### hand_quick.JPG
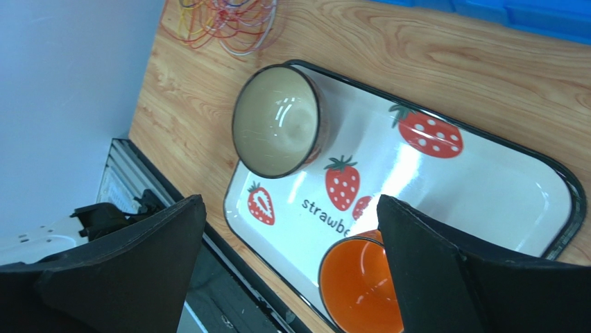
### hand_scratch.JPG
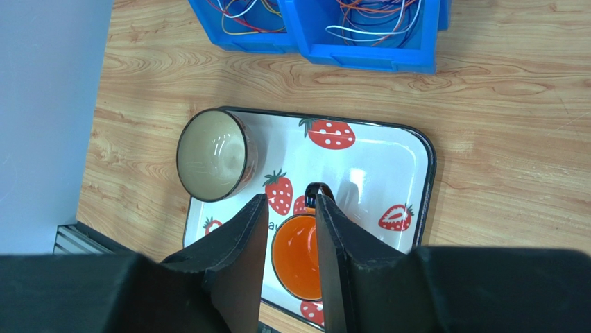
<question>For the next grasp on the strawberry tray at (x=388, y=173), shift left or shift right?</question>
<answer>right</answer>
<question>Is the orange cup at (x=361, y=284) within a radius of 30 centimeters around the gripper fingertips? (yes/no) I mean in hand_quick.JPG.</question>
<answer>Yes</answer>
